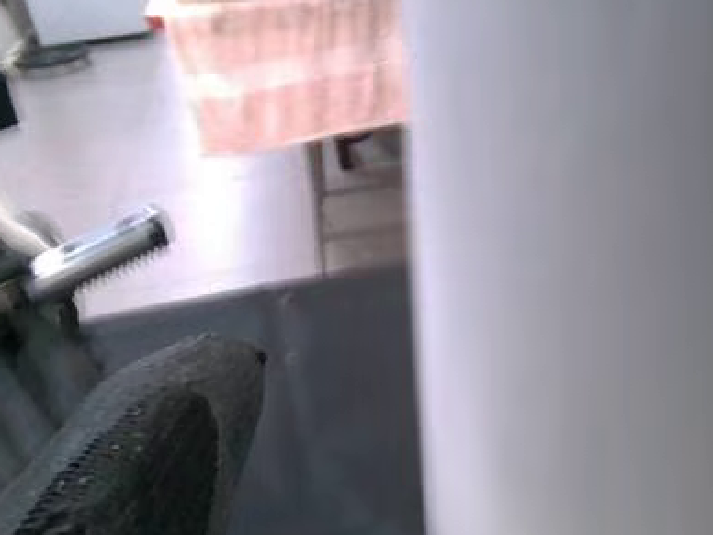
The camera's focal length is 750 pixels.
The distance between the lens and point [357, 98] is 46.1 inches.
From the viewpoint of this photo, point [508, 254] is 2.1 inches away.
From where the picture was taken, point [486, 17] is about 1.8 inches away.
